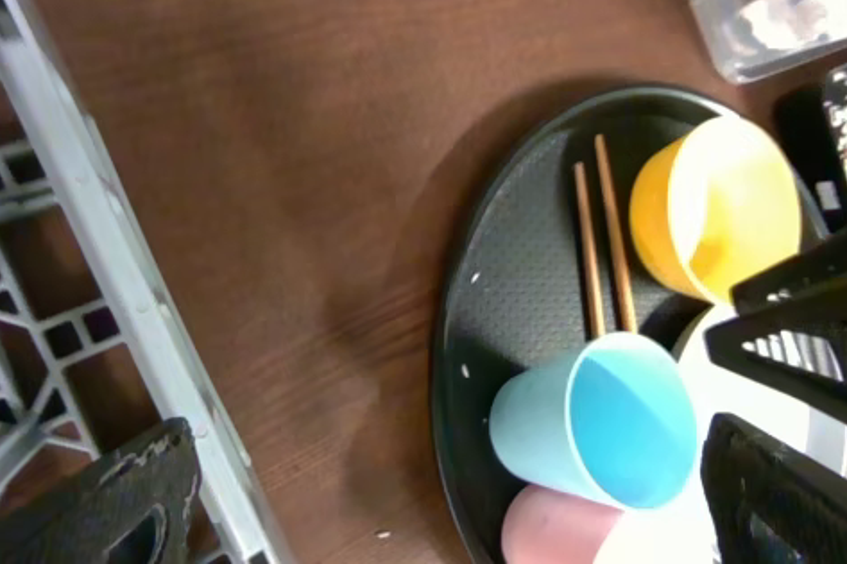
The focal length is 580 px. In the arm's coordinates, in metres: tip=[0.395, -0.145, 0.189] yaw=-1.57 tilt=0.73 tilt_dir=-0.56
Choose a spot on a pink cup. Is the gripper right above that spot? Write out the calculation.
Pink cup: pixel (557, 527)
Where the gripper would land: (268, 366)
Error right in the image ≈ 0.129 m
Error up in the image ≈ -0.073 m
Image right, in the arm's axes = (cos(yaw), sin(yaw)) = (cos(-1.57), sin(-1.57)) = (0.001, -1.000)
Image up, in the arm's axes = (-sin(yaw), cos(yaw)) = (1.000, 0.001)
Move = error right × image right + error up × image up = 0.129 × (0.001, -1.000) + (-0.073) × (1.000, 0.001) = (-0.073, -0.129) m
New position = tip + move = (0.395, -0.145) + (-0.073, -0.129) = (0.322, -0.274) m
Length of the move = √((-0.073)² + (-0.129)²) = 0.148 m
Lined up (within 0.02 m)? 0.148 ≥ 0.02, so no
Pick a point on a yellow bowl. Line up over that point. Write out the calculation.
Yellow bowl: pixel (713, 208)
Where the gripper would land: (268, 366)
Error right in the image ≈ 0.294 m
Error up in the image ≈ 0.104 m
Image right, in the arm's axes = (cos(yaw), sin(yaw)) = (cos(-1.57), sin(-1.57)) = (0.001, -1.000)
Image up, in the arm's axes = (-sin(yaw), cos(yaw)) = (1.000, 0.001)
Move = error right × image right + error up × image up = 0.294 × (0.001, -1.000) + 0.104 × (1.000, 0.001) = (0.104, -0.294) m
New position = tip + move = (0.395, -0.145) + (0.104, -0.294) = (0.499, -0.439) m
Length of the move = √(0.104² + (-0.294)²) = 0.312 m
Lined up already (within 0.02 m)? 0.312 ≥ 0.02, so no
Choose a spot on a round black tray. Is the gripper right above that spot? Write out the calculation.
Round black tray: pixel (511, 319)
Where the gripper would land: (268, 366)
Error right in the image ≈ 0.133 m
Error up in the image ≈ 0.025 m
Image right, in the arm's axes = (cos(yaw), sin(yaw)) = (cos(-1.57), sin(-1.57)) = (0.001, -1.000)
Image up, in the arm's axes = (-sin(yaw), cos(yaw)) = (1.000, 0.001)
Move = error right × image right + error up × image up = 0.133 × (0.001, -1.000) + 0.025 × (1.000, 0.001) = (0.025, -0.133) m
New position = tip + move = (0.395, -0.145) + (0.025, -0.133) = (0.420, -0.278) m
Length of the move = √(0.025² + (-0.133)²) = 0.135 m
Lined up (within 0.02 m)? 0.135 ≥ 0.02, so no
